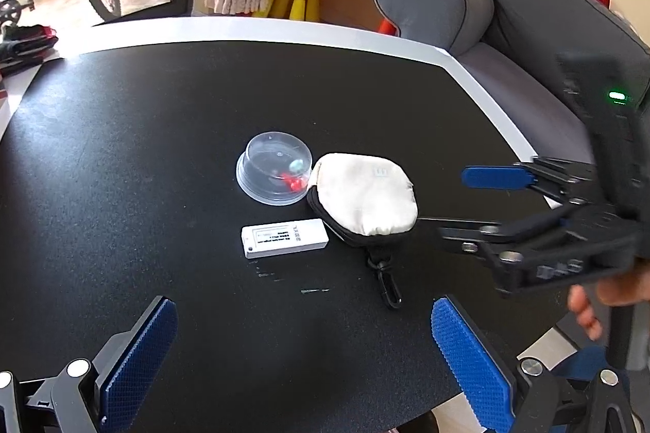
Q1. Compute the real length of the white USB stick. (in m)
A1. 0.057 meters.

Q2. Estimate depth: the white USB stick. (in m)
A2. 0.211 meters.

